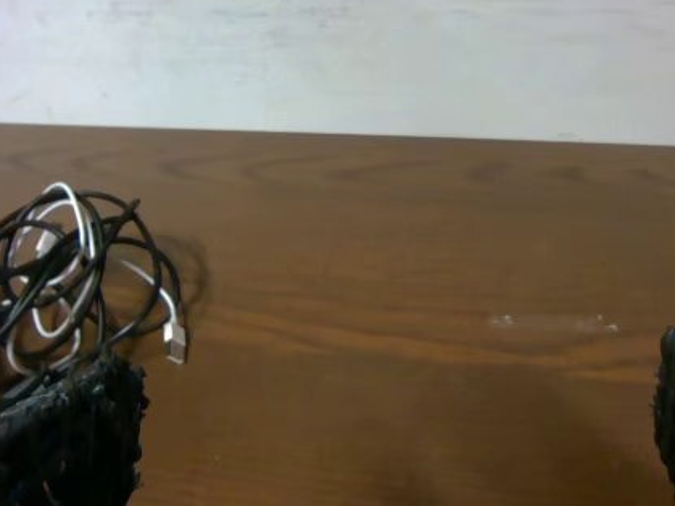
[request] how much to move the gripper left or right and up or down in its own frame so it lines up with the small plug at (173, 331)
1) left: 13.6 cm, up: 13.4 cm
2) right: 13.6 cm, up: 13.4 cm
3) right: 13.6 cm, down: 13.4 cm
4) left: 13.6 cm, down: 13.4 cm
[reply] 4
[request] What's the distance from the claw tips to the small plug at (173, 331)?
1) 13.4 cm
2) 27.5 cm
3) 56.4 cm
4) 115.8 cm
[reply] 2
